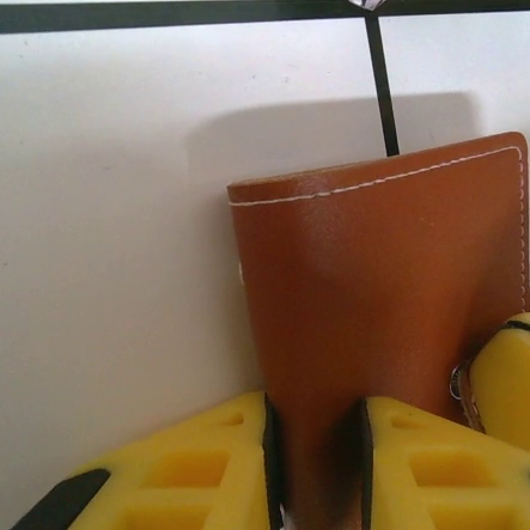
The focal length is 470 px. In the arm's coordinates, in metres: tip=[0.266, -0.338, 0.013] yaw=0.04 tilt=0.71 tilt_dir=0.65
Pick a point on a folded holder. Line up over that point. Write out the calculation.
Folded holder: at (388, 280)
Spot straight below the gripper: (320, 419)
Error right in the picture ≈ 0.008 m
Error up in the picture ≈ 0.028 m
Picture right, in the arm's axes = (cos(yaw), sin(yaw)) = (cos(0.04), sin(0.04)) = (0.999, 0.040)
Picture up, in the arm's axes = (-sin(yaw), cos(yaw)) = (-0.040, 0.999)
Move = error right × picture right + error up × picture up = 0.008 × (0.999, 0.040) + 0.028 × (-0.040, 0.999) = (0.007, 0.028) m
Goal = tip + move = (0.266, -0.338) + (0.007, 0.028) = (0.273, -0.310) m
Distance to move = √(0.007² + 0.028²) = 0.029 m
Already lined up (within 0.02 m)? 0.029 ≥ 0.02, so no
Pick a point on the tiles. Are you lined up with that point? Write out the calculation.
Tiles: at (89, 256)
Spot straight below the gripper: (320, 419)
Error right in the picture ≈ -0.040 m
Error up in the picture ≈ 0.034 m
Picture right, in the arm's axes = (cos(yaw), sin(yaw)) = (cos(0.04), sin(0.04)) = (0.999, 0.040)
Picture up, in the arm's axes = (-sin(yaw), cos(yaw)) = (-0.040, 0.999)
Move = error right × picture right + error up × picture up = -0.040 × (0.999, 0.040) + 0.034 × (-0.040, 0.999) = (-0.041, 0.032) m
Goal = tip + move = (0.266, -0.338) + (-0.041, 0.032) = (0.225, -0.306) m
Distance to move = √((-0.041)² + 0.032²) = 0.052 m
Lined up (within 0.02 m)? 0.052 ≥ 0.02, so no
